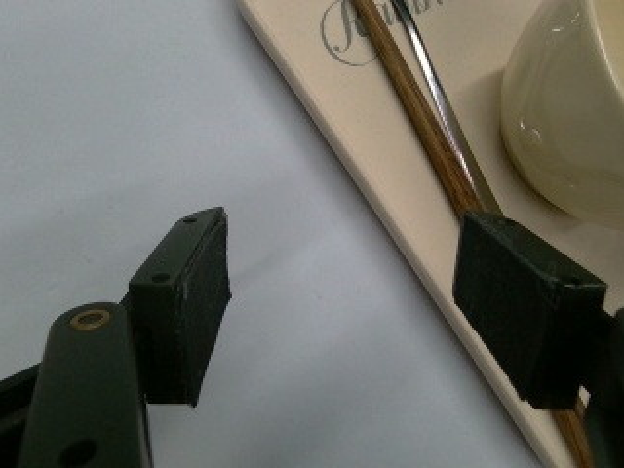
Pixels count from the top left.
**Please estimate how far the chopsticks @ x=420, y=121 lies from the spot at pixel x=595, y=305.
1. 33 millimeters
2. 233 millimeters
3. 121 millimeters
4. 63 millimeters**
3

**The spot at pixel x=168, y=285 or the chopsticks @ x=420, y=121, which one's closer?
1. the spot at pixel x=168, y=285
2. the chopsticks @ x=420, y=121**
1

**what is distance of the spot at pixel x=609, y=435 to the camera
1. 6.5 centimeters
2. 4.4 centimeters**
1

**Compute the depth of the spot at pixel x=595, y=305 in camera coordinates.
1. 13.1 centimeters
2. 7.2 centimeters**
2

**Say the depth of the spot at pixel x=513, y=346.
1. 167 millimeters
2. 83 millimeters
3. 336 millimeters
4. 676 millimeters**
2

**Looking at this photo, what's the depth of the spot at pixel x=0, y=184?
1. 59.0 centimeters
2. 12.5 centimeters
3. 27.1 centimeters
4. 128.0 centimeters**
2

